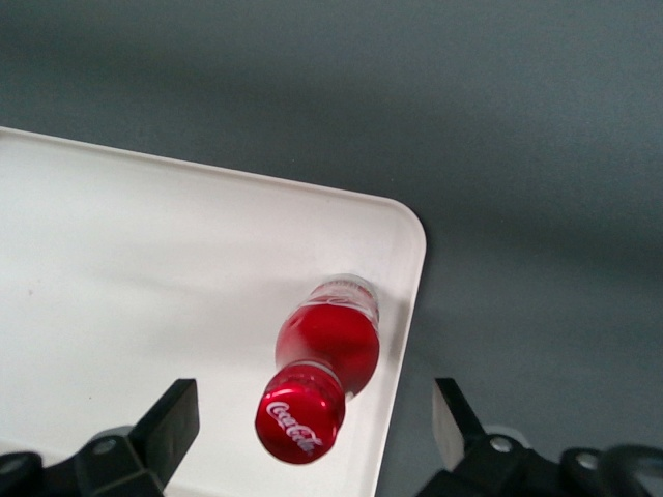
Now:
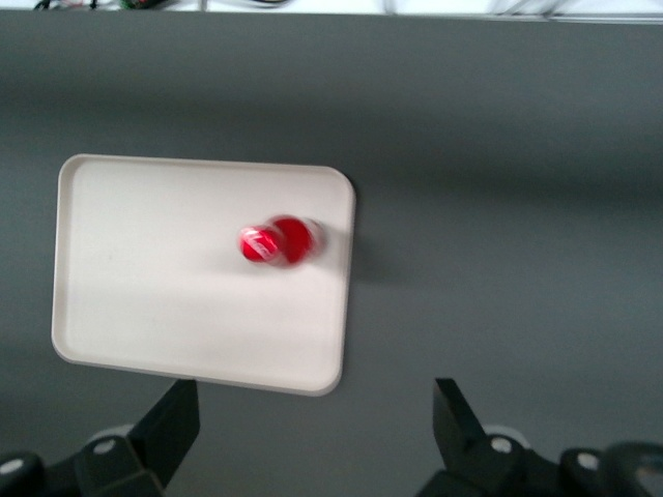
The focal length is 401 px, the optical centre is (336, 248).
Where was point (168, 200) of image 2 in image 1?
[131, 216]
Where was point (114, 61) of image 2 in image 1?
out of view
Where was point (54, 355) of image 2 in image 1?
out of view
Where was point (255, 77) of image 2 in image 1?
[291, 39]
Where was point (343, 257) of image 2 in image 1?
[398, 335]
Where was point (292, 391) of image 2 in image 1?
out of view
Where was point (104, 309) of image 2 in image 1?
[13, 370]
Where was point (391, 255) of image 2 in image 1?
[471, 344]
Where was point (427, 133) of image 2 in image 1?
[552, 164]
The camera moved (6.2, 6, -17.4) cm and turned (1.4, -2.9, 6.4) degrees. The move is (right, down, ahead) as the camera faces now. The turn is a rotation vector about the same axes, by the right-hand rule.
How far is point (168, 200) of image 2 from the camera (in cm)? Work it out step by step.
Match in image 1: (131, 216)
Lens distortion: small
Without the rotation = (131, 216) rotated by (-1.4, 2.9, -6.4) degrees = (154, 248)
Parallax in y = 248 - 200 = 48 px
Pixels from centre = 248 - 248 = 0 px
Depth = (focal length · move down - pixels from centre · move ahead) / parallax = (401 · 6 - 0 · (-17.4)) / 48 = (2406 - 0) / 48 = 2406 / 48 = 50.1 cm
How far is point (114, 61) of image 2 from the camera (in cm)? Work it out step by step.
Match in image 1: out of view, so can't triangulate
Depth ≈ 50.5 cm
